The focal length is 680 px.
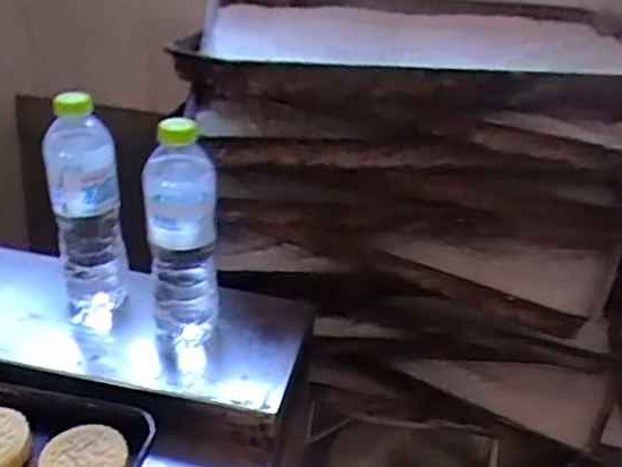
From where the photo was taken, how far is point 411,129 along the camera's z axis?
75.4 centimetres

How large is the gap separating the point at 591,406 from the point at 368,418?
11.78 inches

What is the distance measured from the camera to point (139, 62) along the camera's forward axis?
122.2 centimetres

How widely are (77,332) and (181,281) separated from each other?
0.482 feet

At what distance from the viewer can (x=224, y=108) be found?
85.0 cm

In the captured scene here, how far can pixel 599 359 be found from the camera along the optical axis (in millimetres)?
841

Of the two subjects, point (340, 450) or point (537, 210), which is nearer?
point (537, 210)

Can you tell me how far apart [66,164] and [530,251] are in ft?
1.891

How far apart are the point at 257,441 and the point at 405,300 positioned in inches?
12.03

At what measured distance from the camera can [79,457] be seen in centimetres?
56.8

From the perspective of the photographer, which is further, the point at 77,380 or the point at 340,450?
the point at 340,450

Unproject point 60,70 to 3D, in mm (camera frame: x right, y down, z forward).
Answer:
(-491, -319, 1333)

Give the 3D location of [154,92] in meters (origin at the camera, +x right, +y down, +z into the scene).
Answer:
(-0.287, -0.259, 1.245)

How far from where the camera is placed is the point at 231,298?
0.733m

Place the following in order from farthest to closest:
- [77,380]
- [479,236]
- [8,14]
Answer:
[8,14]
[479,236]
[77,380]

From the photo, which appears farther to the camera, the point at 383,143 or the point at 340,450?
the point at 340,450

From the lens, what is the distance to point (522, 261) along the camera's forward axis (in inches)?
34.01

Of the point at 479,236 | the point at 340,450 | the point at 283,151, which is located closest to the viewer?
the point at 283,151

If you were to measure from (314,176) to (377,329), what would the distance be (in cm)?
24.5

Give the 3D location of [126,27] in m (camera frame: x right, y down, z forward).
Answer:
(-0.322, -0.359, 1.185)

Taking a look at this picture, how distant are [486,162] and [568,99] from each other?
0.362ft

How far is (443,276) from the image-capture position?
794 mm

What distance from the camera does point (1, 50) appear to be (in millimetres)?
1343
